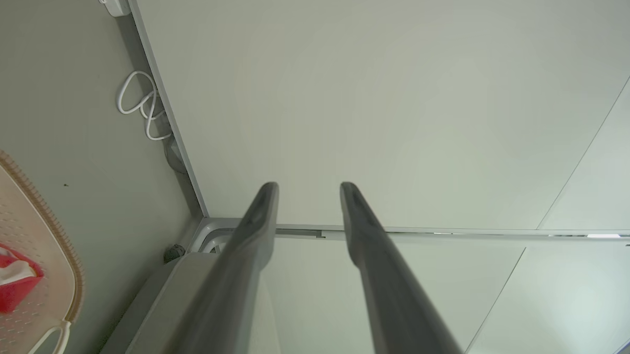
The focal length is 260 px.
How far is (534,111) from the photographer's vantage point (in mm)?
649

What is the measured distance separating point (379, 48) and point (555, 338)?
1.589 meters

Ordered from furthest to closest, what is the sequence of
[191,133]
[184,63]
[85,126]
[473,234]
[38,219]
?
[473,234] → [191,133] → [184,63] → [85,126] → [38,219]

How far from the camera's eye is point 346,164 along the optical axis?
2.569 feet

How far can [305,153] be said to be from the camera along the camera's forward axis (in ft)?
2.527

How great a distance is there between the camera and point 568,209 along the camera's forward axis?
31.47 inches

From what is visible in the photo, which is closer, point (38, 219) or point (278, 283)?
point (38, 219)

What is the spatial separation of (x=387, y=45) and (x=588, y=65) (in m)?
0.496

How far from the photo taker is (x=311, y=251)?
3.349ft

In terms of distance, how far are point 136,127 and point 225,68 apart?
0.296m

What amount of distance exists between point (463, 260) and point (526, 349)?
816 mm

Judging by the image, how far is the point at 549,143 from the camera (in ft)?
2.281

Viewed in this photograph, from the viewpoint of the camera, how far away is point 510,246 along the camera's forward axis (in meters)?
0.889

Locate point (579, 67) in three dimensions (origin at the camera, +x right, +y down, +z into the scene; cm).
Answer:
(64.3, -26.7, 57.9)

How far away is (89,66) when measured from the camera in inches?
21.35

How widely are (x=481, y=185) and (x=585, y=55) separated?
410 mm

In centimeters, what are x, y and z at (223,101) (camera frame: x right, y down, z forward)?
(-24.5, -20.4, 69.2)

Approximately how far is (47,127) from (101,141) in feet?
0.404

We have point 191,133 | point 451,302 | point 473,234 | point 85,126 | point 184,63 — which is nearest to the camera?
point 85,126

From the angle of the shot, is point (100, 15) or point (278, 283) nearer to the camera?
point (100, 15)

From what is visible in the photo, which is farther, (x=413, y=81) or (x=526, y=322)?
(x=526, y=322)

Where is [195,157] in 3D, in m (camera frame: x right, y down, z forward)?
(-0.371, -0.063, 0.803)

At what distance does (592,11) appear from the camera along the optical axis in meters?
0.512
